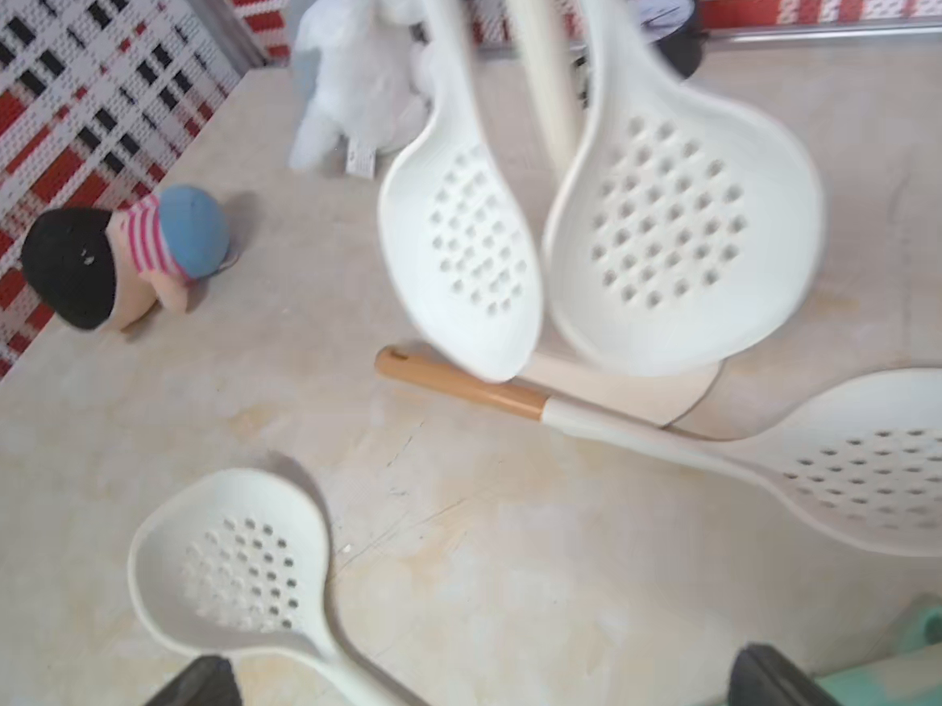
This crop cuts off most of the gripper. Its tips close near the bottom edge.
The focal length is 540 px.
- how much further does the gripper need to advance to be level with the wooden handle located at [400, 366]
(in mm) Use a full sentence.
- To be level with the wooden handle located at [400, 366], the gripper must still advance 270 millimeters.
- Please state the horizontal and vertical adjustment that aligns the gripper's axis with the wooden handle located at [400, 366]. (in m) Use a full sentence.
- To line the gripper up with the wooden handle located at [400, 366] in its own frame, it should move 0.055 meters to the left and 0.063 meters down.
